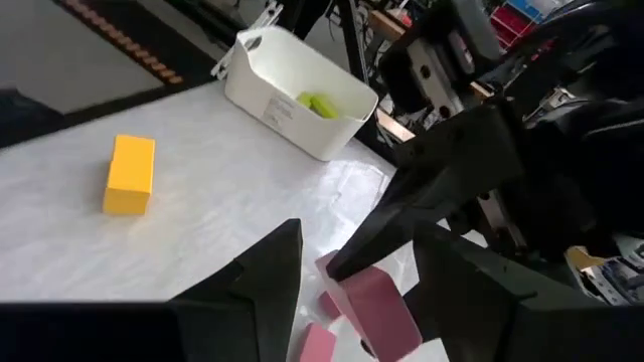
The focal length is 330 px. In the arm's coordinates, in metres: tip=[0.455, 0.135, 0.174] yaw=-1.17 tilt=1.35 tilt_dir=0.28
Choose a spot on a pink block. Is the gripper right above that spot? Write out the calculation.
Pink block: at (379, 304)
Spot straight below the gripper: (337, 257)
Offset right in the image ≈ 0.014 m
Offset up in the image ≈ -0.015 m
Image right, in the arm's axes = (cos(yaw), sin(yaw)) = (cos(-1.17), sin(-1.17)) = (0.390, -0.921)
Image up, in the arm's axes = (-sin(yaw), cos(yaw)) = (0.921, 0.390)
Move = offset right · image right + offset up · image up = 0.014 · (0.390, -0.921) + (-0.015) · (0.921, 0.390) = (-0.008, -0.019) m
Target = tip + move = (0.455, 0.135) + (-0.008, -0.019) = (0.447, 0.116) m
Length of the move = √((-0.008)² + (-0.019)²) = 0.021 m
Lined up (within 0.02 m)? 0.021 ≥ 0.02, so no
